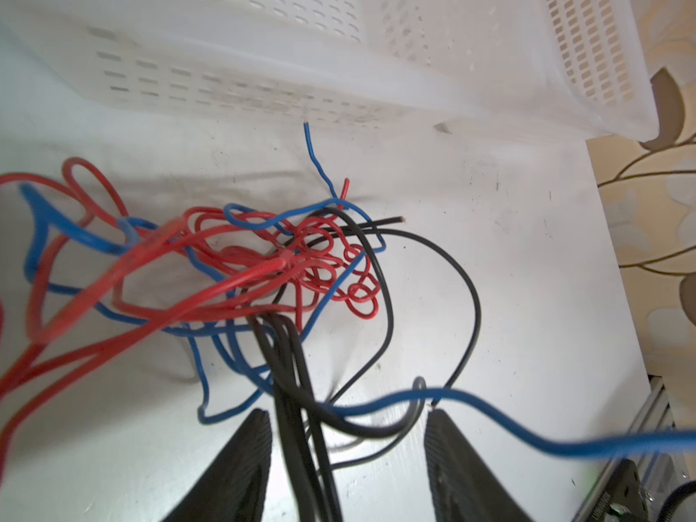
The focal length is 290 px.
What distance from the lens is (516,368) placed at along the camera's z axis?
287 mm

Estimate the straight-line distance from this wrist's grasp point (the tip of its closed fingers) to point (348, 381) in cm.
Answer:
10.1

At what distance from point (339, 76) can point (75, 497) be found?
18.6cm

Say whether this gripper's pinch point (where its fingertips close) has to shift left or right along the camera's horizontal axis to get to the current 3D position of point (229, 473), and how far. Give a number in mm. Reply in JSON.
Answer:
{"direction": "left", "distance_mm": 27}

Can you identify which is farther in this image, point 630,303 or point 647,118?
point 630,303

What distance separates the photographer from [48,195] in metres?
0.131

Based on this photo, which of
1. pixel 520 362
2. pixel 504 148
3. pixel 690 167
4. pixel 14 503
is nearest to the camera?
pixel 14 503

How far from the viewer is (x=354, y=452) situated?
0.614 ft

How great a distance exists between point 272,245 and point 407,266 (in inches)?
4.30

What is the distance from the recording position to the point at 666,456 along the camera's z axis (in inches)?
17.42

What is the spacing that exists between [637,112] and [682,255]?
29.7 cm

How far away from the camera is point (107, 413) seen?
13.0cm

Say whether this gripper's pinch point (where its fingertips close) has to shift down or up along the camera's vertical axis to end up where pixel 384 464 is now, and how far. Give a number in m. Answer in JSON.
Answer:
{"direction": "down", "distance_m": 0.078}

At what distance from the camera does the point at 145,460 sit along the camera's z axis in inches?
5.29

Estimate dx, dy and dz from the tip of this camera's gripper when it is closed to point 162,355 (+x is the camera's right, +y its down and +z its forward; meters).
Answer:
(-0.091, -0.007, 0.049)

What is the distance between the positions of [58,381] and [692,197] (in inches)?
28.65

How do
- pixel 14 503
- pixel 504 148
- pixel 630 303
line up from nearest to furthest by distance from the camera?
pixel 14 503
pixel 504 148
pixel 630 303

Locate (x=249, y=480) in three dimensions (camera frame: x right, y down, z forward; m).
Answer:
(-0.026, 0.054, 0.076)

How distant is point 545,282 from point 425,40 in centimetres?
28.0

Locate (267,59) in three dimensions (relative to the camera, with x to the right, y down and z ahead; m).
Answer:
(-0.022, -0.053, 0.081)

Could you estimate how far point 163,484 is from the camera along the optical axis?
0.448 ft

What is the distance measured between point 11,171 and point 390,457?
250 millimetres

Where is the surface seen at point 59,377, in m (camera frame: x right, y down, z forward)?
(-0.123, 0.046, 0.124)

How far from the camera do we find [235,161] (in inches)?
6.92

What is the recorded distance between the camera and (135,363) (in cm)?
13.8

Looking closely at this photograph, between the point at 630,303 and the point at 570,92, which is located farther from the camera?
the point at 630,303
